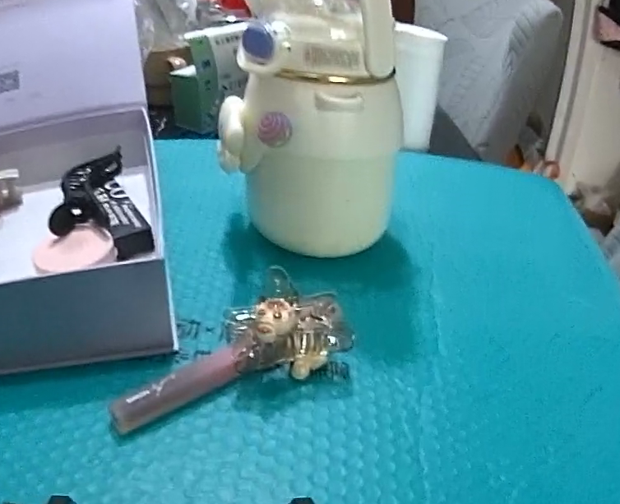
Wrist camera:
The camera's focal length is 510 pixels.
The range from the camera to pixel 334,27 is 25.0 centimeters.
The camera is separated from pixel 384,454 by 20.9 centimeters.
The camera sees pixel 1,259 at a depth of 29.6 centimeters.
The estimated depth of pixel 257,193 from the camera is 30.7 centimeters.
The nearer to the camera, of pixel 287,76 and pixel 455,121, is pixel 287,76.
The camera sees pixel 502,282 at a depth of 32.6 centimeters.
